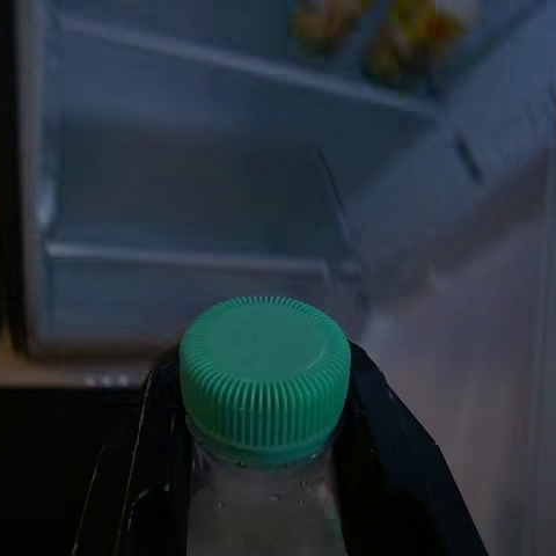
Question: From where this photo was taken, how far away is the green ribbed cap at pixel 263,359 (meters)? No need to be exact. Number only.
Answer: 0.07

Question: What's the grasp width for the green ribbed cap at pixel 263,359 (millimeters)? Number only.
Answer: 26

